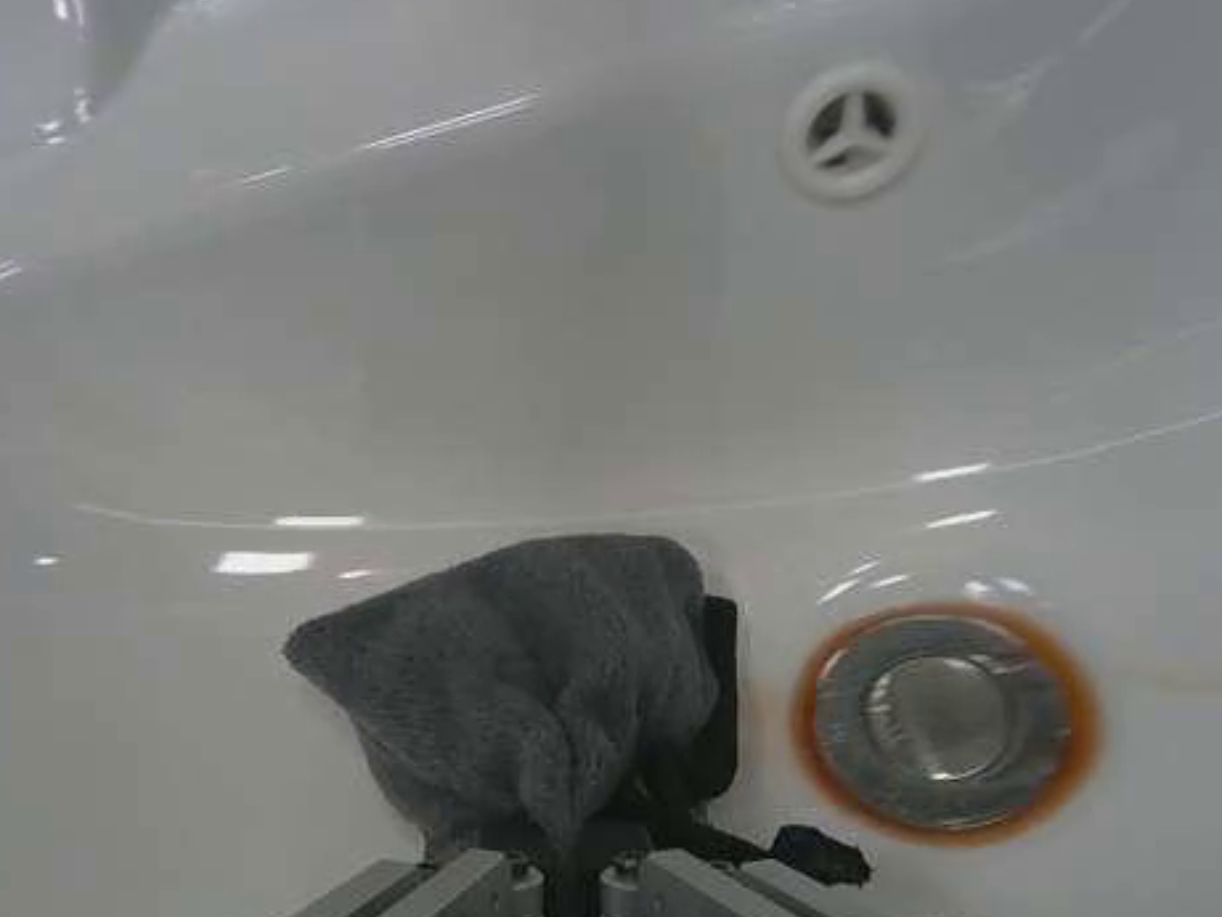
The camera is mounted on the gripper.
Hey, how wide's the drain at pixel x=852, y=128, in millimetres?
28 mm.
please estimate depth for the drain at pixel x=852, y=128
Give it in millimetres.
214 mm.
